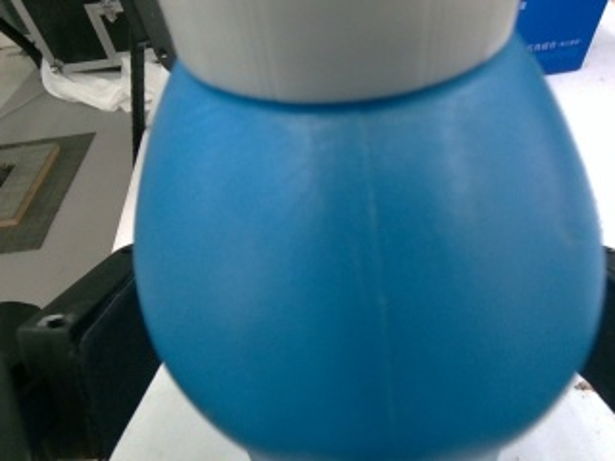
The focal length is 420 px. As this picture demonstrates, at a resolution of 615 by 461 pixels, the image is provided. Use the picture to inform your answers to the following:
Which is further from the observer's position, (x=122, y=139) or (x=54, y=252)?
(x=122, y=139)

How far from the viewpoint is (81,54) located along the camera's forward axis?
1.755 meters

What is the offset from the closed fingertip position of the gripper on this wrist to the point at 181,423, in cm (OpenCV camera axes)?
(-6.9, 8.1, 7.8)

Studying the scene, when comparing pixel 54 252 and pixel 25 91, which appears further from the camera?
pixel 25 91

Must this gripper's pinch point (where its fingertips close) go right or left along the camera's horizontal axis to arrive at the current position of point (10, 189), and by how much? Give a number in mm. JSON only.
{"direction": "left", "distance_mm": 979}

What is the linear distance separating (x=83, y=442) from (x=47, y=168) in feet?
5.440

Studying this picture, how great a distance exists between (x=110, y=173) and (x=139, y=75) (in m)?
1.206

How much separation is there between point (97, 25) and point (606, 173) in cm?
192.0

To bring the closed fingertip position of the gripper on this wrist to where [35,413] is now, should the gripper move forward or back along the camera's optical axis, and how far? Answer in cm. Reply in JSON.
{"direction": "back", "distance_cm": 5.1}

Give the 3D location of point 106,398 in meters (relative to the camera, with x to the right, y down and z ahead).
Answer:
(-0.033, 0.028, 0.069)

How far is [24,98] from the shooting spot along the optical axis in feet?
6.153

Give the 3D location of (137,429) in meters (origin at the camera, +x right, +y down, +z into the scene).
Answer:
(-0.077, 0.090, 0.191)

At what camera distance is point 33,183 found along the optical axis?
1.394 m

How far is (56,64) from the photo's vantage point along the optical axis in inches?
69.89

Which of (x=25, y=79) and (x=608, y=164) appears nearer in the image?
(x=608, y=164)

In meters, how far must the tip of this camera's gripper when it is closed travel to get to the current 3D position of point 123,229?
0.221

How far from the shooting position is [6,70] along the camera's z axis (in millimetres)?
2114

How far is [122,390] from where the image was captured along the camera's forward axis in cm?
7.5

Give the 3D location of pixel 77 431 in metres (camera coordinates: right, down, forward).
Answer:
(-0.036, 0.031, 0.066)

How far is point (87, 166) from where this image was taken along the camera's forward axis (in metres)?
1.474

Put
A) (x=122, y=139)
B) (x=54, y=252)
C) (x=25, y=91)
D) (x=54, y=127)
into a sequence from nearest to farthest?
(x=54, y=252), (x=122, y=139), (x=54, y=127), (x=25, y=91)

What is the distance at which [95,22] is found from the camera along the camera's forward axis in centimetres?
167.4

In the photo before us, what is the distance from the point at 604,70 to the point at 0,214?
5.004ft

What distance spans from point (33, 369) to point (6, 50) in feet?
9.514

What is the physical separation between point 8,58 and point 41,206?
1.385 meters

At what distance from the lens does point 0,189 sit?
1.389 m

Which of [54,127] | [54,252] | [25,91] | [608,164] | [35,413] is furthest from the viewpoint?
[25,91]
